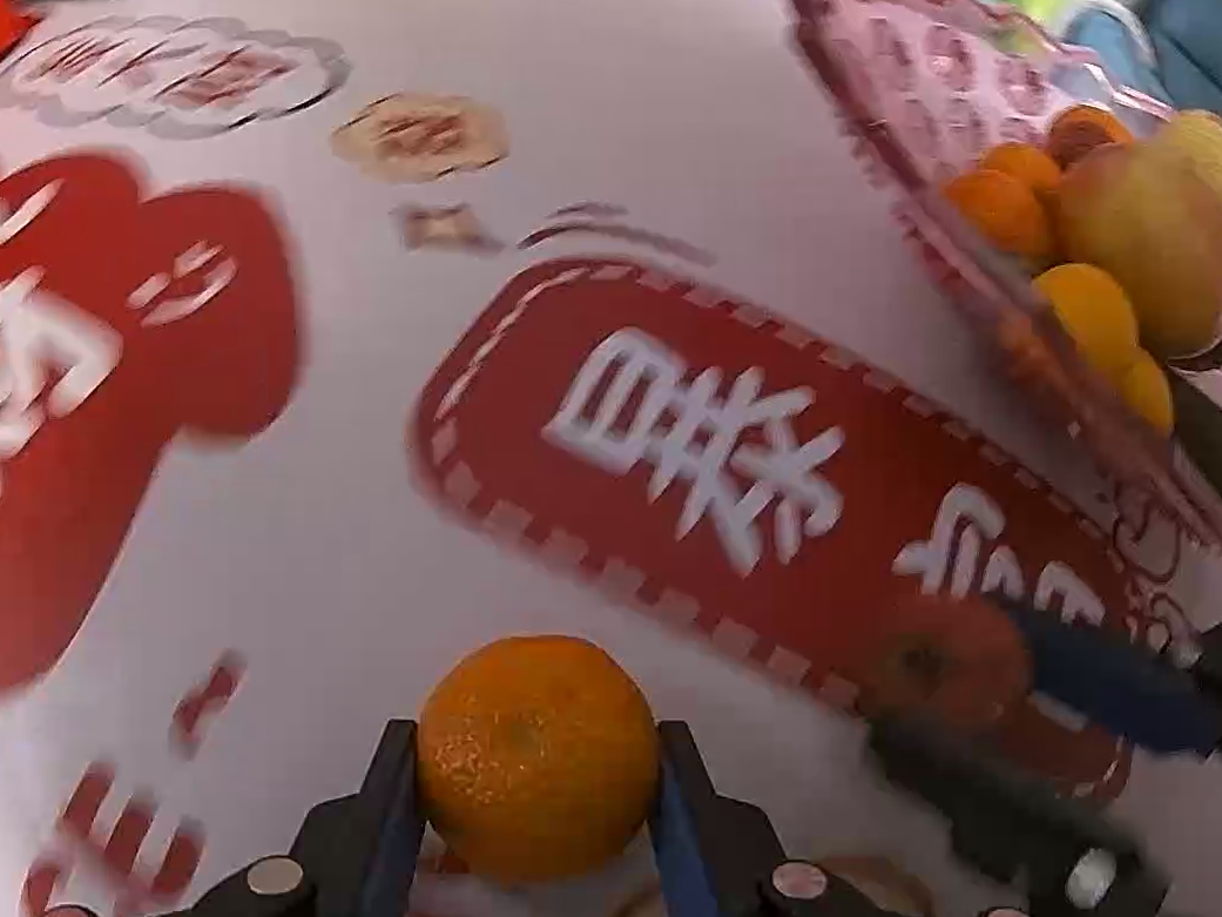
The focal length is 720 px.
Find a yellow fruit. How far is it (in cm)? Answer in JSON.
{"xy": [539, 742], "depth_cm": 9.9}
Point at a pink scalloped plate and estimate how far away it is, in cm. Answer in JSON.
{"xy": [930, 75], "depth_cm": 19.3}
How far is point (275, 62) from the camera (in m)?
0.222
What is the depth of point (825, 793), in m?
0.133
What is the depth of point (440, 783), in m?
0.101
